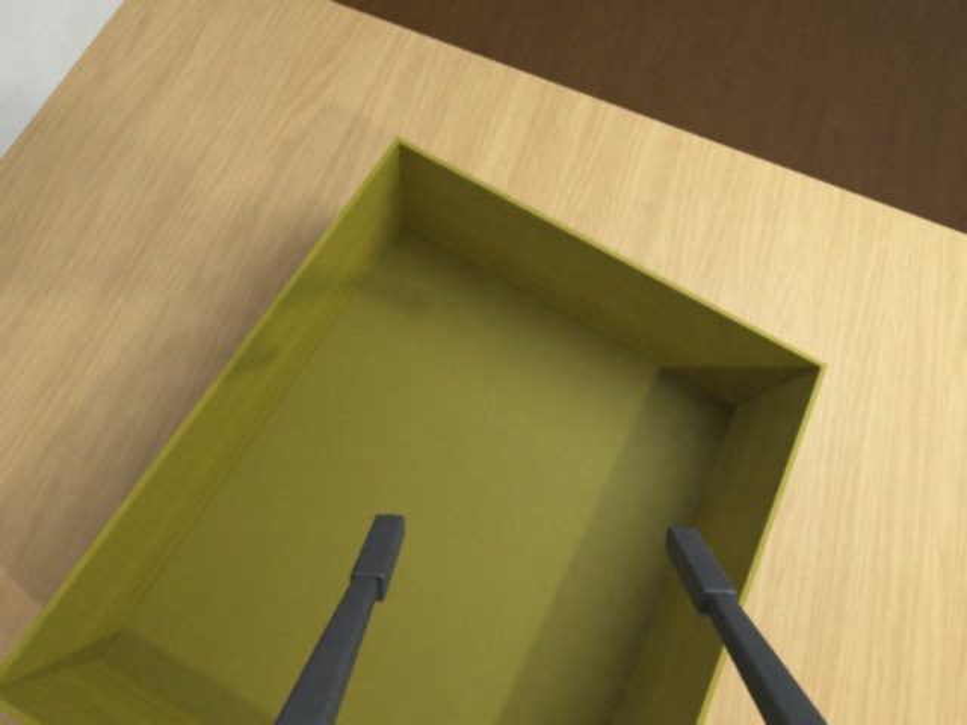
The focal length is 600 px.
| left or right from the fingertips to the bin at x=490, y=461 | left |
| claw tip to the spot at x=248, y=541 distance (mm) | 180 |
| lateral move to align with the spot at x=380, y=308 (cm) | 8 left |
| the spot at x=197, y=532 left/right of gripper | left |
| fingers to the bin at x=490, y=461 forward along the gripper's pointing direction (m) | 0.14 |
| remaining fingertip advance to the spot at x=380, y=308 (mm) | 178 |
